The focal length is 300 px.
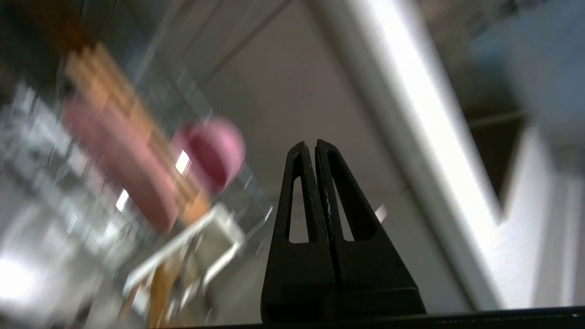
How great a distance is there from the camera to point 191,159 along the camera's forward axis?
0.53m

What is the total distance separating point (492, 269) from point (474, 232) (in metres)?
0.09

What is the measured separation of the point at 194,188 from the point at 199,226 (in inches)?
2.54

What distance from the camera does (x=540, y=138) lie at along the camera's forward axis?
0.84m

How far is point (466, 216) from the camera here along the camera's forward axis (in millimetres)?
508

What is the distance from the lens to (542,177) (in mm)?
764

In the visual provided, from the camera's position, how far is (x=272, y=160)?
0.64m

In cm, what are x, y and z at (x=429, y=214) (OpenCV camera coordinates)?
(22.2, 7.7, 48.1)

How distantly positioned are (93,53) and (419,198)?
1.770 ft

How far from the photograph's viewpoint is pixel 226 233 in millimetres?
519

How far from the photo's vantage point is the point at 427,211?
478 mm

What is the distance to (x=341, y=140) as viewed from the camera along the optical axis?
0.49m

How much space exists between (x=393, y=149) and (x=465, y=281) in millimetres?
269

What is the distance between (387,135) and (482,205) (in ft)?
0.85

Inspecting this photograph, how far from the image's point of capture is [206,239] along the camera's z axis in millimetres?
504

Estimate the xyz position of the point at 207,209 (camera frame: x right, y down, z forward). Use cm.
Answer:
(-14.6, 7.1, 50.8)

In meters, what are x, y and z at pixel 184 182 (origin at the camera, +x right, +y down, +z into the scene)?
(-0.177, 0.024, 0.487)
